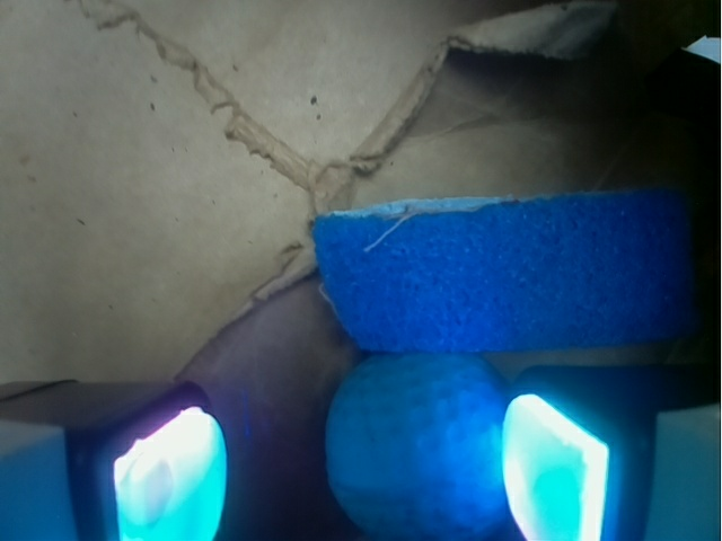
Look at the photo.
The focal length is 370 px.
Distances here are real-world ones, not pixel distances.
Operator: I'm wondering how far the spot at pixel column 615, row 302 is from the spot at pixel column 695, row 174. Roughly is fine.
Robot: about 0.05 metres
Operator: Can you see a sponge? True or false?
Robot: true
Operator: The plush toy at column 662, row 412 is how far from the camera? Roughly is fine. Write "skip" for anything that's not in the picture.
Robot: skip
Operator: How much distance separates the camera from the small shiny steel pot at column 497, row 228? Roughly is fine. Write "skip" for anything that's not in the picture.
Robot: skip
